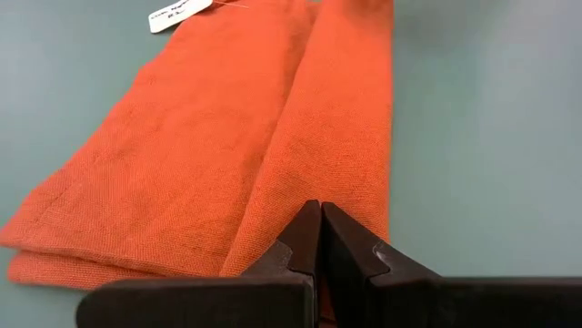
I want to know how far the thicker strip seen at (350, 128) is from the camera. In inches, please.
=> about 4.9 inches
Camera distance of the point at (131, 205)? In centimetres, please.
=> about 11.7 centimetres
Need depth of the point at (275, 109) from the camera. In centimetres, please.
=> about 14.1 centimetres
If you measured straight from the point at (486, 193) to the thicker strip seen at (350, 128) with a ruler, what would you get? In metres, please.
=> about 0.063 metres
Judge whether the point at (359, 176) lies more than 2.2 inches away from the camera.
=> yep
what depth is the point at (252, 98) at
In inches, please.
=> about 5.7 inches
